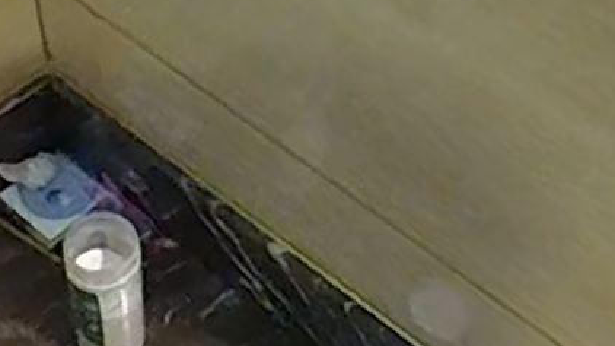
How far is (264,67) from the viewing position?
0.67m

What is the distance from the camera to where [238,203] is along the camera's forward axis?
0.78 meters

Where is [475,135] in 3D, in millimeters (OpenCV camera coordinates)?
(99, -22, 562)

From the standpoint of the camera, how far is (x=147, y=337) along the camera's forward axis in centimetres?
81.2

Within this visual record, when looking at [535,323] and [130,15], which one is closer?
[535,323]

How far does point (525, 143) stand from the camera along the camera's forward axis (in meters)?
0.54

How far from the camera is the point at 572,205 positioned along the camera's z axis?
21.52 inches

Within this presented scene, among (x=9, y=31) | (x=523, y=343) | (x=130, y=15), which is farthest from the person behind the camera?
(x=9, y=31)

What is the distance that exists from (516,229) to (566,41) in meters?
0.15

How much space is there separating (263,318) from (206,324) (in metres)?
0.05

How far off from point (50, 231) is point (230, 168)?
0.22m

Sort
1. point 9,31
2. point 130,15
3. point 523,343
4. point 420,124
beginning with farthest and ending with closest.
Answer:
point 9,31 → point 130,15 → point 523,343 → point 420,124

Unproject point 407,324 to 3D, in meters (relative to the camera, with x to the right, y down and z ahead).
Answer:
(0.075, 0.115, 0.721)

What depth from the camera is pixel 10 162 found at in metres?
0.89

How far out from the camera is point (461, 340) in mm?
690

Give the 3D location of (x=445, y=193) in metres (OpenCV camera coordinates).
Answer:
(0.089, 0.013, 0.615)

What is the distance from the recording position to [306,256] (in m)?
0.75

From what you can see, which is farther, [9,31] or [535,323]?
[9,31]

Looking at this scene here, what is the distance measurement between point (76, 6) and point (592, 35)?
17.66 inches

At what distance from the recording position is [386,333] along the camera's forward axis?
741mm

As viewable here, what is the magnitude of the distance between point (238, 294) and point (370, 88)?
11.91 inches

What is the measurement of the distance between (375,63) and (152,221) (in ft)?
1.19
